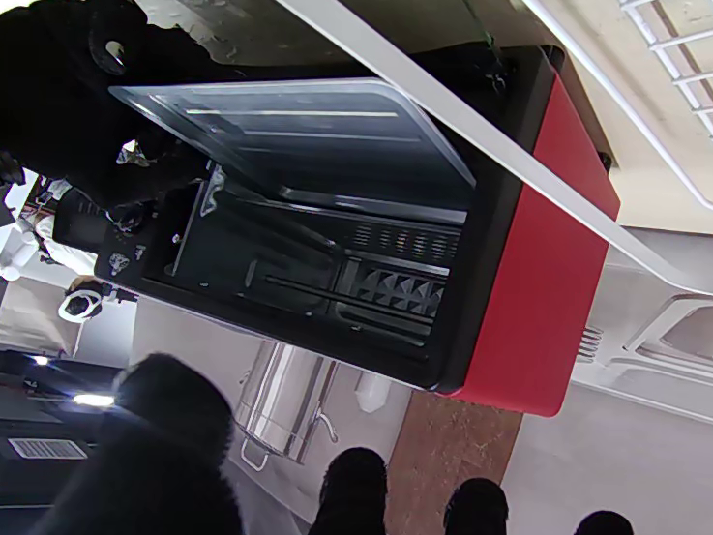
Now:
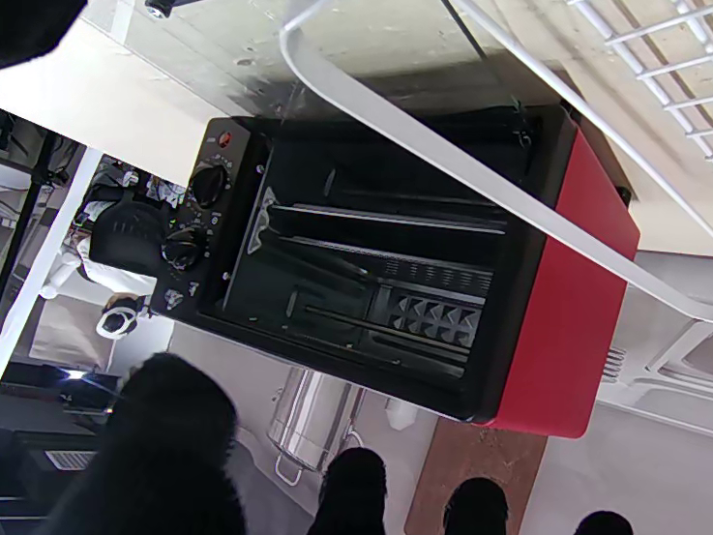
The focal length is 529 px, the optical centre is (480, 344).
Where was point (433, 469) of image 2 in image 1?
[404, 453]
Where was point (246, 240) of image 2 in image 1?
[198, 201]
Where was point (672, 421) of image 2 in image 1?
[651, 402]
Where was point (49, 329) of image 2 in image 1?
[12, 312]
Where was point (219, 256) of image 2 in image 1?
[168, 218]
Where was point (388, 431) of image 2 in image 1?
[358, 414]
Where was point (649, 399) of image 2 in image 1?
[626, 379]
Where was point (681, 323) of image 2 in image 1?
[660, 302]
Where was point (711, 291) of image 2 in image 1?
[693, 266]
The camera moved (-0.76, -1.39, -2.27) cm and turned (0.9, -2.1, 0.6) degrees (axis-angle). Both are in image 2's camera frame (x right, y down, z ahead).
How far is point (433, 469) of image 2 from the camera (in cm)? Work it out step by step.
Same point in image 1: (404, 453)
Lens distortion: small
Without the rotation = (404, 453) rotated by (-0.9, 2.1, -0.6) degrees = (425, 462)
Shift in x = 425 − 433 = -8 px, too small to triangulate
Estimated depth ≈ 62.8 cm
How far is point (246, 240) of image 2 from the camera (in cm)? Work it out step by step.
Same point in image 1: (198, 201)
Lens distortion: small
Without the rotation = (198, 201) rotated by (-0.9, 2.1, -0.6) degrees = (222, 215)
Shift in y = 215 − 240 = -25 px
Pixels from centre = 215 − 344 = -129 px
Depth = (focal length × move down − pixels from centre × move ahead) ÷ shift = (529 × (-1.39) − (-129) × (-2.27)) ÷ (-25) = (-735.31 − 292.83) ÷ (-25) = -1028.14 ÷ (-25) = 41.1 cm
